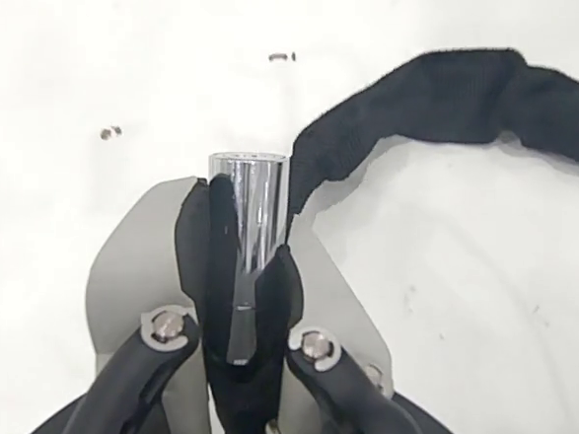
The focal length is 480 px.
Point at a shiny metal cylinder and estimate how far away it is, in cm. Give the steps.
Location: (255, 176)
Edge pixels: (249, 153), (249, 359)
Size in pixels = 359 − 153 = 206 px
True size ≈ 4.8 cm
Distance from the camera = focal length × true size ÷ size in pixels = 480 × 4.8 ÷ 206 = 11.2 cm
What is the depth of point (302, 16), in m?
0.212
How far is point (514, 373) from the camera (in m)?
0.143
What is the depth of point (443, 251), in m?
0.161
